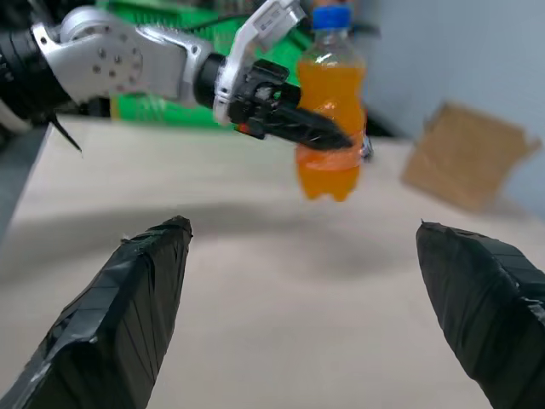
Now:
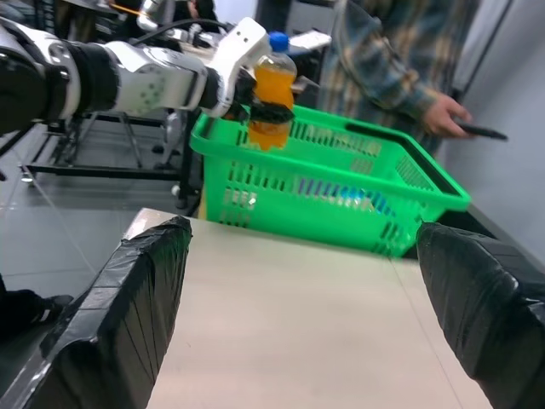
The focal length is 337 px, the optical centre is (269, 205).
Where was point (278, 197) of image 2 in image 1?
hidden
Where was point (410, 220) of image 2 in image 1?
hidden
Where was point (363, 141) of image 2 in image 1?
hidden
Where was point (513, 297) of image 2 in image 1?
on the gripper
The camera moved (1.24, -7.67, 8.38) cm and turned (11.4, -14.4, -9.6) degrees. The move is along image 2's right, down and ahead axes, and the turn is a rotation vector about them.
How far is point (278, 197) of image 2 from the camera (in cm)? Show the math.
In image 1: hidden, so can't triangulate
Depth ≈ 49.0 cm
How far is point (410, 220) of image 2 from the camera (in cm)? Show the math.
In image 1: hidden, so can't triangulate
Depth ≈ 49.5 cm
